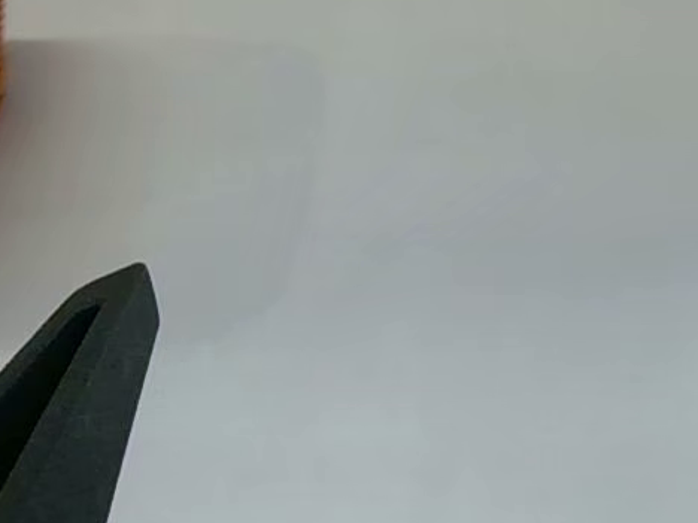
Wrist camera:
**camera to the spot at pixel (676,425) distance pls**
320 millimeters

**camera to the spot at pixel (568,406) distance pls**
332 millimeters

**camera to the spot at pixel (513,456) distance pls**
319 millimeters

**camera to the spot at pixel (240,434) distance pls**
340 millimeters

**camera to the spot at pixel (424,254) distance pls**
395 millimeters

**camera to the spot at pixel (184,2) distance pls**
560 millimeters

